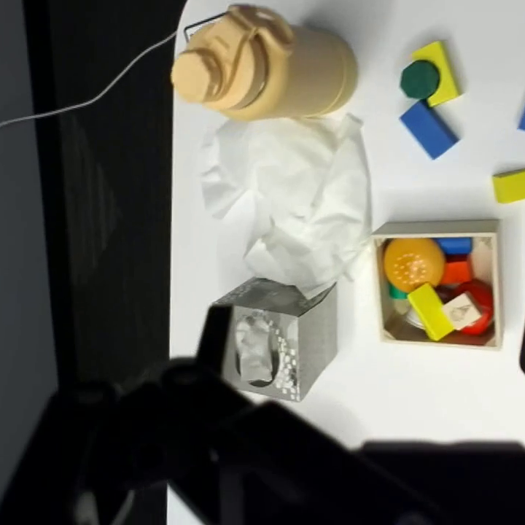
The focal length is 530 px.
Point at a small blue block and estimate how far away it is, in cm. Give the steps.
Pixel: (422, 121)
Opposite edges: (410, 107), (446, 150)
Apparent span = √((446 - 410)² + (150 - 107)²) = 56 px
True span ≈ 6.1 cm
Distance = focal length · true span / apparent span = 530 · 6.1 / 56 = 57.7 cm
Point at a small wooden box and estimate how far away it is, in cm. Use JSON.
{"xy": [399, 330], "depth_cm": 63.1}
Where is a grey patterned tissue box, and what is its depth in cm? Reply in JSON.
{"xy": [280, 352], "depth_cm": 60.4}
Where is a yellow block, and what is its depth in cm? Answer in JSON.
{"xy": [520, 184], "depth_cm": 55.8}
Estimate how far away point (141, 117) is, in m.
1.603
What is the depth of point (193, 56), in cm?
41.7
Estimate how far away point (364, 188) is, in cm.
64.4
